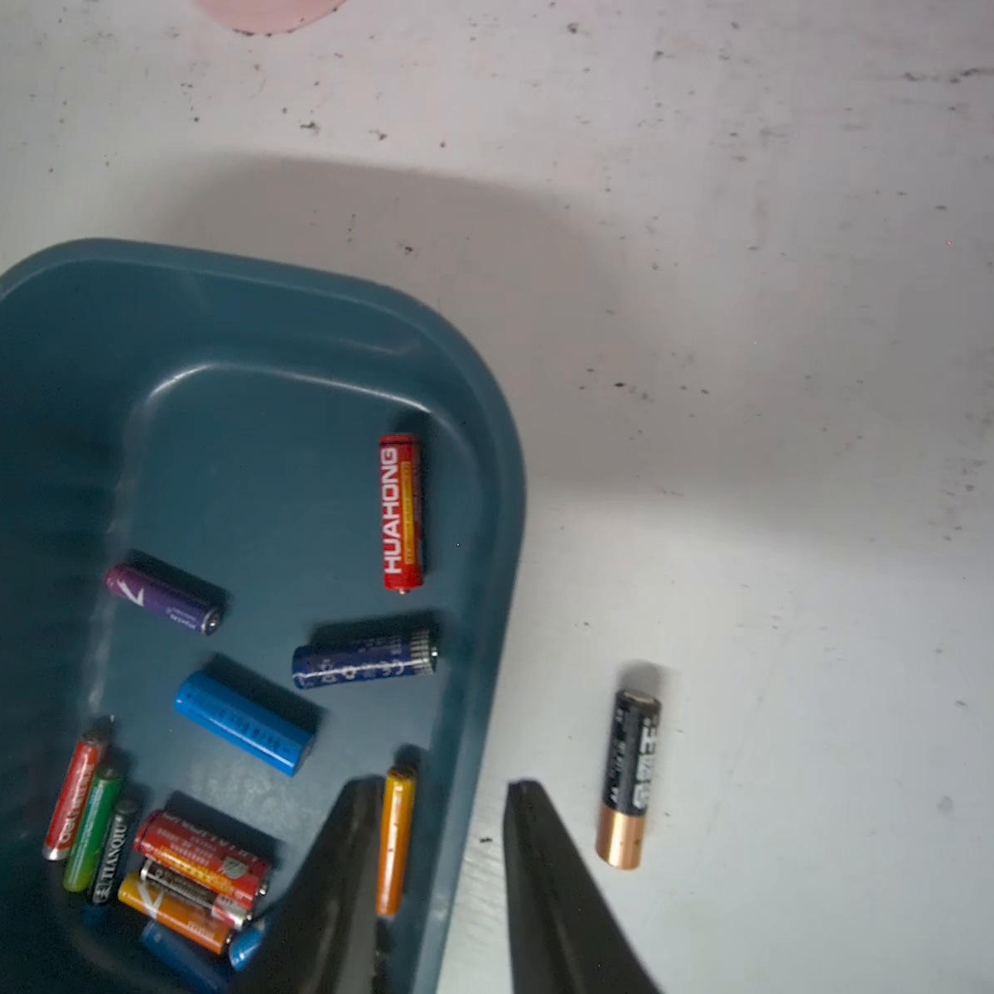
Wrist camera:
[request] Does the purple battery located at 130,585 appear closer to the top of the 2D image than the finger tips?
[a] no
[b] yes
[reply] [b] yes
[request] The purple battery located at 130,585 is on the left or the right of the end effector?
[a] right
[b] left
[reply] [b] left
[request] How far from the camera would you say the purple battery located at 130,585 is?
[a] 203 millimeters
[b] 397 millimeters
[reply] [a] 203 millimeters
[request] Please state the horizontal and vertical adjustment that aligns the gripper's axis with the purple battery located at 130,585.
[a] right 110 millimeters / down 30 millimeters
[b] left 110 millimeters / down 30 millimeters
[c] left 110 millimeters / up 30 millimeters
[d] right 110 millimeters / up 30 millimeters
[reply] [b] left 110 millimeters / down 30 millimeters
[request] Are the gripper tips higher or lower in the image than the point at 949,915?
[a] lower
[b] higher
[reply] [b] higher
